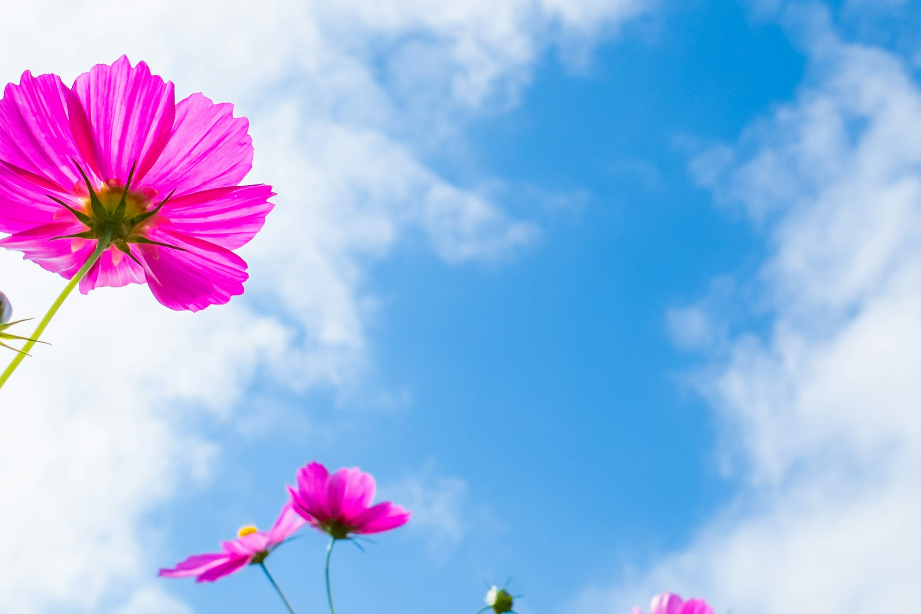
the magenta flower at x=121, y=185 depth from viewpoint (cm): 32
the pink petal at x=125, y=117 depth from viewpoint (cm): 31
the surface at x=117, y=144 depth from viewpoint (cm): 31
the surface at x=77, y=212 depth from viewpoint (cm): 32
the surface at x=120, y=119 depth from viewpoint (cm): 31
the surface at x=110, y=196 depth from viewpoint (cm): 32
